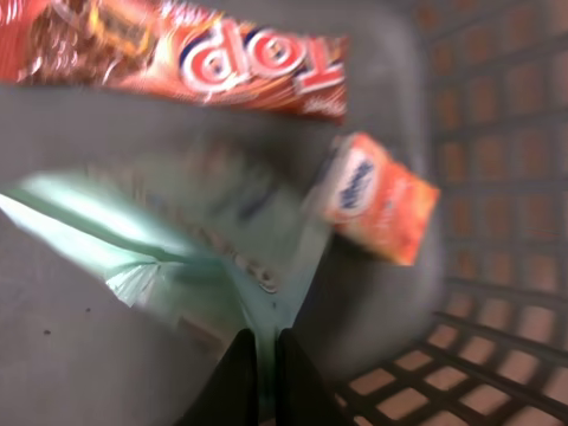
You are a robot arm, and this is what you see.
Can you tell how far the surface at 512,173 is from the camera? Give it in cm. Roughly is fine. It's 23 centimetres away.
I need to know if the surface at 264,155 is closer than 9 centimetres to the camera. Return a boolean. False
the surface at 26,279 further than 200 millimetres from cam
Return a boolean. False
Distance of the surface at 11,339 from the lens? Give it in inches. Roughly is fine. Its depth is about 6 inches.
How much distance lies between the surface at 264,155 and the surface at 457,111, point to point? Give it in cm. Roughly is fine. Looks like 13 centimetres.
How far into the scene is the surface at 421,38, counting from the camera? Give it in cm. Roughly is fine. Around 25 centimetres.
